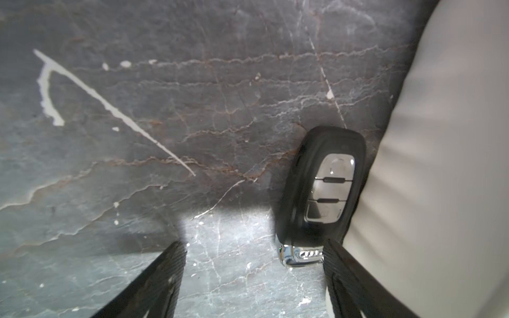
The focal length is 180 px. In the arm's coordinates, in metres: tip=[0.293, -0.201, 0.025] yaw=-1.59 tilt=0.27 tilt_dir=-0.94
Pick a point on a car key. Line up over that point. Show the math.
Car key: pixel (324, 180)
Spot straight below the gripper: (250, 239)
Offset right in the picture ≈ 0.034 m
Offset up in the picture ≈ 0.039 m
Picture right, in the arm's axes = (cos(yaw), sin(yaw)) = (cos(-1.59), sin(-1.59)) = (-0.019, -1.000)
Picture up, in the arm's axes = (-sin(yaw), cos(yaw)) = (1.000, -0.019)
Move = offset right × picture right + offset up × picture up = 0.034 × (-0.019, -1.000) + 0.039 × (1.000, -0.019) = (0.038, -0.035) m
Target = tip + move = (0.293, -0.201) + (0.038, -0.035) = (0.331, -0.236) m
Length of the move = √(0.038² + (-0.035)²) = 0.052 m
Lined up already (within 0.02 m)? 0.052 ≥ 0.02, so no
